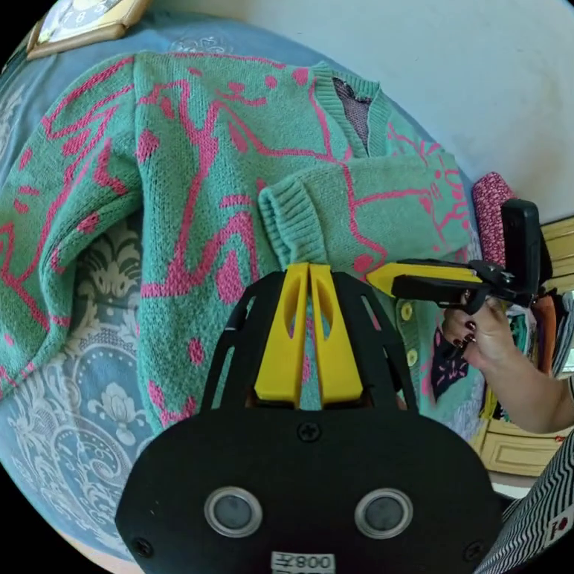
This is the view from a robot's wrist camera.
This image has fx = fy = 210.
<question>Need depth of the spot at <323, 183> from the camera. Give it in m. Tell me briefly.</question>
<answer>0.229 meters from the camera.</answer>
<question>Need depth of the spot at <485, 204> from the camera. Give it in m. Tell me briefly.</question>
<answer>0.550 meters from the camera.</answer>
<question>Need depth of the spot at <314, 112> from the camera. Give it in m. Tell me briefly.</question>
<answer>0.273 meters from the camera.</answer>
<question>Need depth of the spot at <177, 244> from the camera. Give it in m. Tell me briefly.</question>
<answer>0.161 meters from the camera.</answer>
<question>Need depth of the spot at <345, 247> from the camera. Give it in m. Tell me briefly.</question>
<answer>0.246 meters from the camera.</answer>
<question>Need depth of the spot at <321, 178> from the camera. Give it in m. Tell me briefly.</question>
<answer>0.227 meters from the camera.</answer>
